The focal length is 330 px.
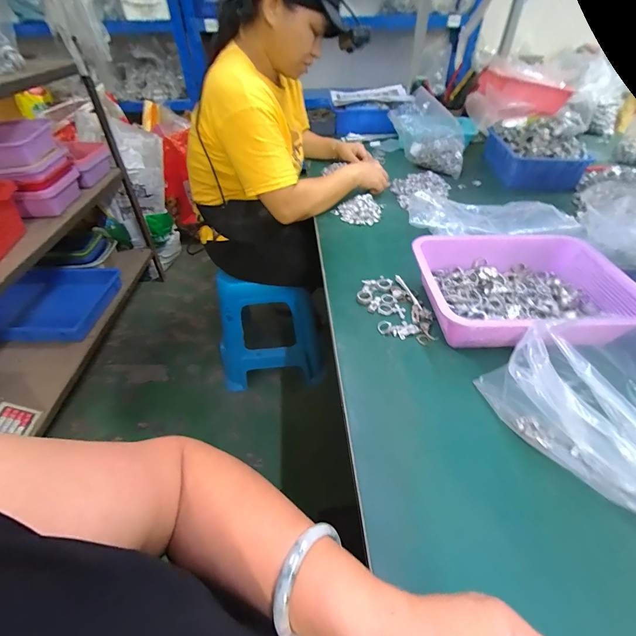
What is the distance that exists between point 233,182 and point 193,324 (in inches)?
40.85

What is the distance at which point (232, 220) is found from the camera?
2.867ft

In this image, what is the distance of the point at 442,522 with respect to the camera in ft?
1.332

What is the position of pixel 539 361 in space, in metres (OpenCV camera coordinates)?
(0.236, 0.046, 0.351)

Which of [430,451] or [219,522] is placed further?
[430,451]

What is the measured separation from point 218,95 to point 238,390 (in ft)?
3.117

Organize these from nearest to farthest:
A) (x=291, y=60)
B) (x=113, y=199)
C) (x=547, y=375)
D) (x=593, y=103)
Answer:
(x=547, y=375), (x=291, y=60), (x=593, y=103), (x=113, y=199)

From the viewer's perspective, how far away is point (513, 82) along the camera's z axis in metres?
1.079

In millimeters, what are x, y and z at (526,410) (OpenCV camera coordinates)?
(255, 114, 403)

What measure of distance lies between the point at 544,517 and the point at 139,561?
40.3 cm

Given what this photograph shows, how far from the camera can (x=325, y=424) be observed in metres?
1.184

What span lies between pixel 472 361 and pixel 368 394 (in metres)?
0.156

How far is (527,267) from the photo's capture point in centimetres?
58.9

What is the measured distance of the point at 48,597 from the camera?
0.425 feet

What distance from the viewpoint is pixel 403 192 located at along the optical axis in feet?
2.850

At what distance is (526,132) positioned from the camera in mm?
958

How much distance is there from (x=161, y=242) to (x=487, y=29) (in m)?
2.355

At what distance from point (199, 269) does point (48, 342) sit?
0.891 meters

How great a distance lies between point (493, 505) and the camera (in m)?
0.393

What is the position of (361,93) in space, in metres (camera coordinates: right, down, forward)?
(0.174, -0.894, 1.314)

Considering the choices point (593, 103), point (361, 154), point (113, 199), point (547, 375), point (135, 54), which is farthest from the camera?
point (135, 54)

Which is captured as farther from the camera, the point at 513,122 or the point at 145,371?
the point at 145,371

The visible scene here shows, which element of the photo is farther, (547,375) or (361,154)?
(361,154)
